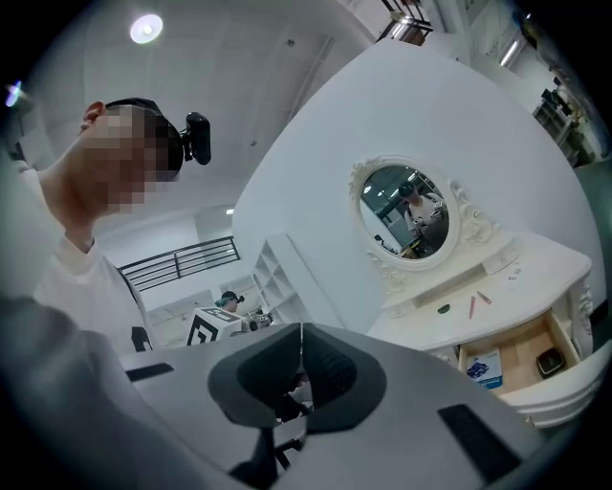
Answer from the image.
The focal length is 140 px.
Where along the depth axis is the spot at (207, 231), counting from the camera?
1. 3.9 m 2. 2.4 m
1. 3.9 m

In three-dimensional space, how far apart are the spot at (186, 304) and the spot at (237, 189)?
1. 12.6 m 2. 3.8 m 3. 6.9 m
2. 3.8 m

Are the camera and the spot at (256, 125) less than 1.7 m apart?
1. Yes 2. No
2. No

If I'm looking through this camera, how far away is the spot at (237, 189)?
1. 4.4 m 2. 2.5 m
1. 4.4 m

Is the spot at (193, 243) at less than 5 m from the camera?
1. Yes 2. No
1. Yes

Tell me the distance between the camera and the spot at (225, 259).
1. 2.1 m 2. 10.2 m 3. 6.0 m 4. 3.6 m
4. 3.6 m

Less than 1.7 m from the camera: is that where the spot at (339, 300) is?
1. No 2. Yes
2. Yes

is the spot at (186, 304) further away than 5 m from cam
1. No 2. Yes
1. No

